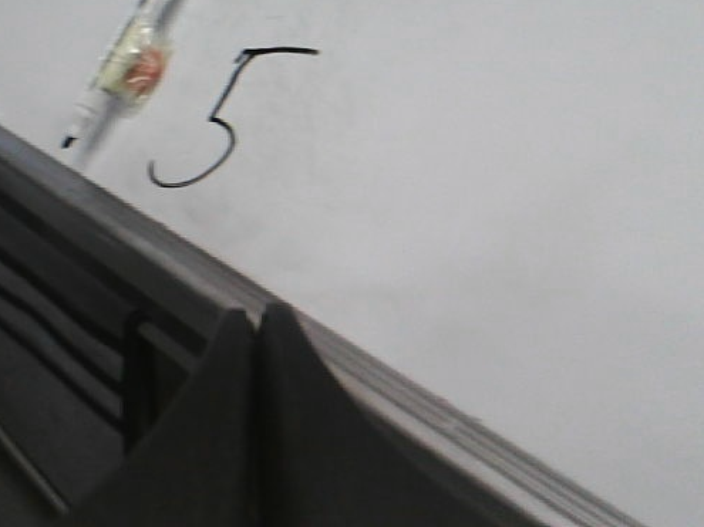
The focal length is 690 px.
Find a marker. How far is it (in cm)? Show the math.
Position in the image: (130, 73)
Edge pixels: (112, 45), (161, 73)
Size in pixels = sqrt((161 - 112)**2 + (73 - 45)**2) = 56 px
True size ~ 3.2 cm
Depth = focal length * true size / size in pixels = 690 * 3.2 / 56 = 39.4 cm
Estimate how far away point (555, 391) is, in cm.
24.6
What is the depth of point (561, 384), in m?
0.24
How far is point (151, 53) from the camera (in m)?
0.40
